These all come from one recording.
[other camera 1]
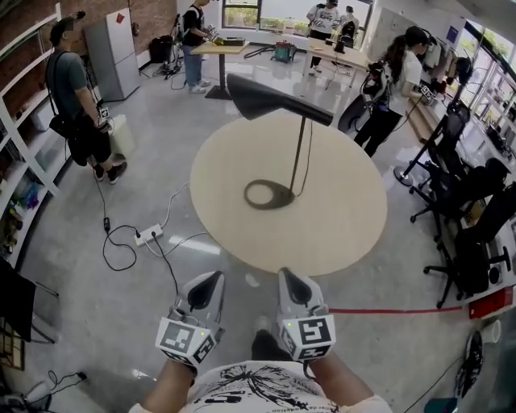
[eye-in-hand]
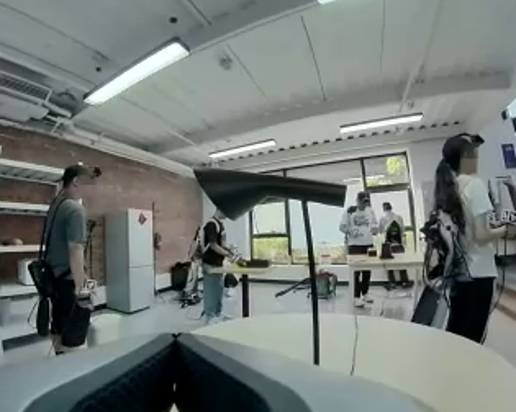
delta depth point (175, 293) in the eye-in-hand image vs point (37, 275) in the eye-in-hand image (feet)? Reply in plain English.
That's about 8.8 ft.

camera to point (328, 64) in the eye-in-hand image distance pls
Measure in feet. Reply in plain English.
It's roughly 7.9 ft from the lens.

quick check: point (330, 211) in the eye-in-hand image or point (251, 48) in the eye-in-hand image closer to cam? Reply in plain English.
Point (251, 48) in the eye-in-hand image is in front.

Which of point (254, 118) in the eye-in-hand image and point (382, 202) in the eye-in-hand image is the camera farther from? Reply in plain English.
Point (382, 202) in the eye-in-hand image, it's more distant.

